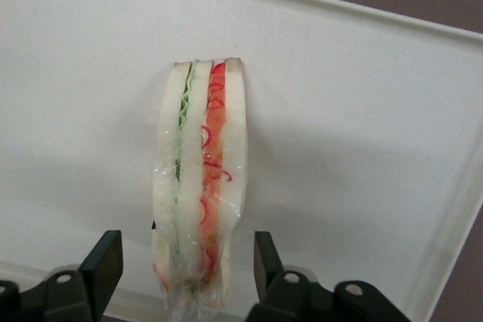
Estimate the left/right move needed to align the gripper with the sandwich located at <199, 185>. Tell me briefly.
0.5 centimeters to the right, approximately.
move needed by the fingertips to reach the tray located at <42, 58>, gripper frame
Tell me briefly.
10.8 centimeters to the left, 9.6 centimeters up and 8.4 centimeters forward from the fingertips.
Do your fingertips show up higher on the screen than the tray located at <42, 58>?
No.
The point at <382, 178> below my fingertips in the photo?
No.
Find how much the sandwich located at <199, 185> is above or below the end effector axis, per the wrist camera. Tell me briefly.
Looks like 2.8 centimeters up.
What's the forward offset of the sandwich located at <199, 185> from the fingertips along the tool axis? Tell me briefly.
About 0.7 centimeters.
